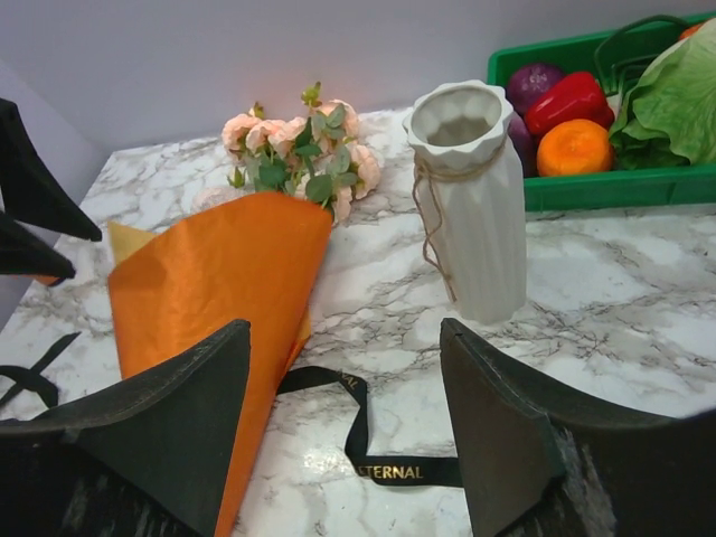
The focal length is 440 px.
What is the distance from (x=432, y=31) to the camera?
591 millimetres

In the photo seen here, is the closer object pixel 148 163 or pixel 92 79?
pixel 92 79

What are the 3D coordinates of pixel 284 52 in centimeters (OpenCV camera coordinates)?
(-11.4, -32.8, 65.4)

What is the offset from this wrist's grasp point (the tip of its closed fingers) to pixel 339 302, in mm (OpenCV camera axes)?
(-20, 18, 381)

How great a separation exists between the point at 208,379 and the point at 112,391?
0.92 inches

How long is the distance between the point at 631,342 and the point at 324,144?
1.505 ft

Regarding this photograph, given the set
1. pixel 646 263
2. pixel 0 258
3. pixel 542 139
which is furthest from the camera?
pixel 542 139

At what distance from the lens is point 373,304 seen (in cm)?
51.4

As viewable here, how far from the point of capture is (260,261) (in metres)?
0.468

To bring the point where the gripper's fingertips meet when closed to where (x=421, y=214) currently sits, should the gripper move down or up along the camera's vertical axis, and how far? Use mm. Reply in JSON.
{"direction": "up", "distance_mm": 64}

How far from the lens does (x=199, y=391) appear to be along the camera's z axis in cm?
10.2

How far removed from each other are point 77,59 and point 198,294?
0.577m

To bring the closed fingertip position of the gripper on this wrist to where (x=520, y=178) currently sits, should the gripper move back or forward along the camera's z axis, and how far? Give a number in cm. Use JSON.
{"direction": "forward", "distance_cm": 16.8}

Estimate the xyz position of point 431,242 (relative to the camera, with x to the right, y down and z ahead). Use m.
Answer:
(0.058, -0.024, 0.365)

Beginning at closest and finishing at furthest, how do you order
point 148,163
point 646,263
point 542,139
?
point 646,263
point 542,139
point 148,163

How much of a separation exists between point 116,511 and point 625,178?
1.590 ft

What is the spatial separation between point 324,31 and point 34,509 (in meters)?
0.670

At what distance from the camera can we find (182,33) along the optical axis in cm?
65.3

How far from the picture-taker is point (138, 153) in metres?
0.875

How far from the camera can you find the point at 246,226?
0.470 m

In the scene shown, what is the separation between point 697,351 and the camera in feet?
1.256

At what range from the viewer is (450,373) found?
0.130 metres

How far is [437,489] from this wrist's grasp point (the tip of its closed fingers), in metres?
0.308

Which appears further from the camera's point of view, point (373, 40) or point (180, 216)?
point (180, 216)

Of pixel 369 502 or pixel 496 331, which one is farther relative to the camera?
pixel 496 331

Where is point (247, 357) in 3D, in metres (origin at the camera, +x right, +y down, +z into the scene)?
(-0.038, 0.029, 0.146)

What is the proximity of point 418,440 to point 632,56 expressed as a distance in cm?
53.4
